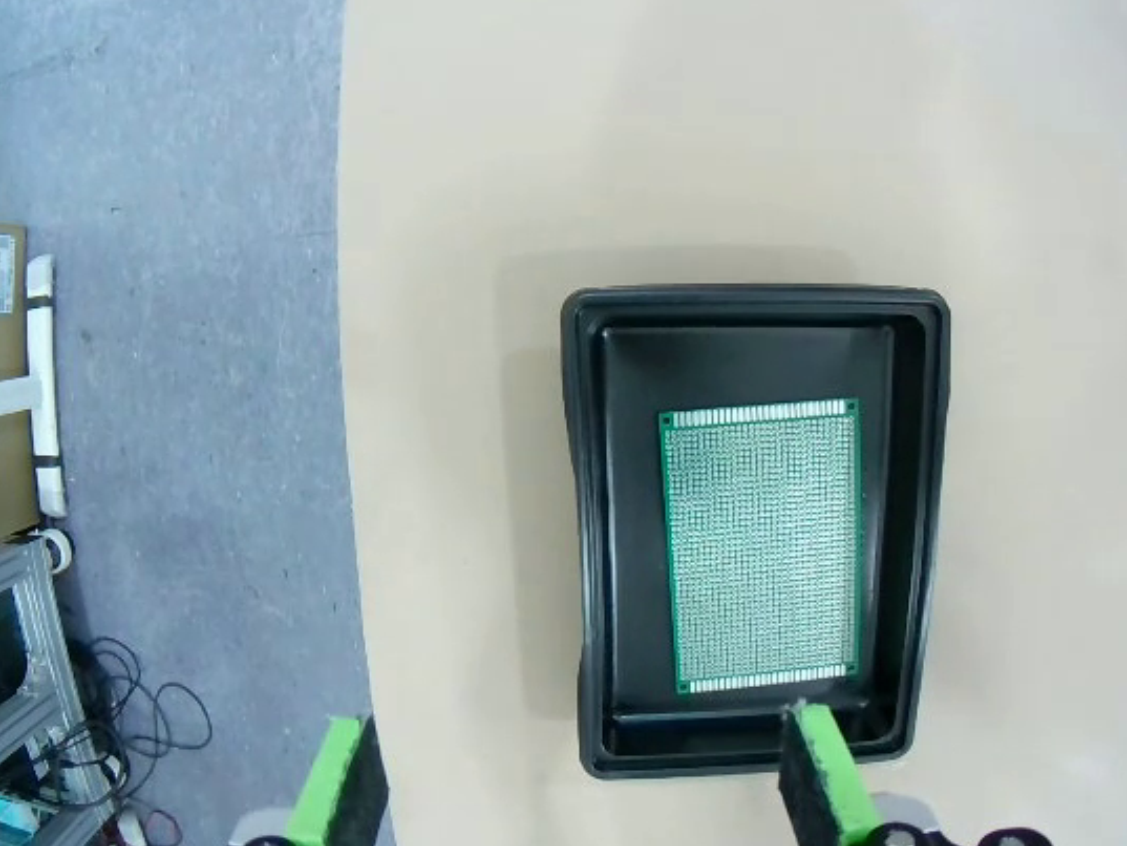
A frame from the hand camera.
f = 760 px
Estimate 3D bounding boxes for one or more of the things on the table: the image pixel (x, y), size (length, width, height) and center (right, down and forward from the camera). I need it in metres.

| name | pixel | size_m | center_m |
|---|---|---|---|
| black plastic tray | [630, 355] | [0.189, 0.139, 0.035] | [0.073, 0.044, 0.277] |

